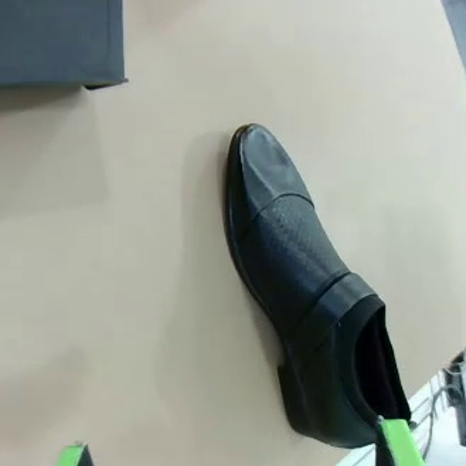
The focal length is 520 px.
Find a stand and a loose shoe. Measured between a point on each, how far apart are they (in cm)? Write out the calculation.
Stand: at (44, 38), depth ≈ 24.0 cm
Loose shoe: at (312, 295), depth ≈ 37.0 cm
Gap across the image ≈ 21.0 cm
Depth gap = 37.0 - 24.0 = 13.0 cm
Distance = sqrt(gap across the image^2 + depth gap^2) = sqrt(21.0^2 + 13.0^2) = 24.7 cm
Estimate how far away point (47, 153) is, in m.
0.310
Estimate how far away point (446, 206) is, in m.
0.643
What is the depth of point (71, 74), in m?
0.255
